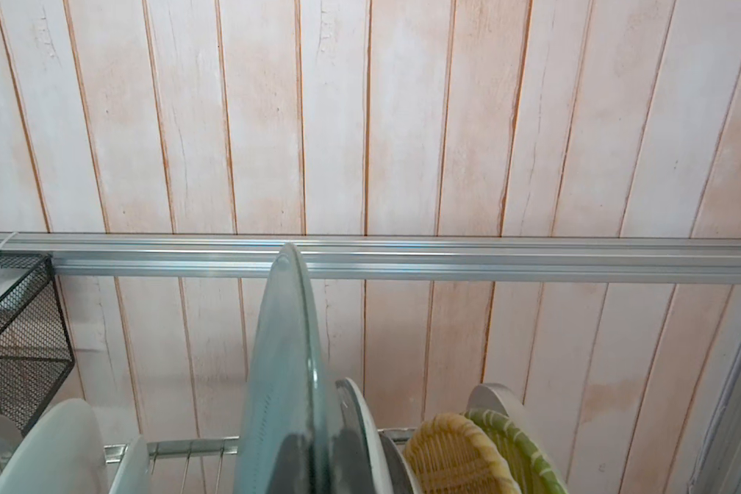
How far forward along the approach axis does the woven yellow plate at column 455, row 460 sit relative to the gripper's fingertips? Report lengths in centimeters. 10.5 cm.
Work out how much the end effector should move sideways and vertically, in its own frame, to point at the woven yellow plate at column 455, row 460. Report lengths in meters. It's 0.068 m right and 0.146 m down in the gripper's frame.
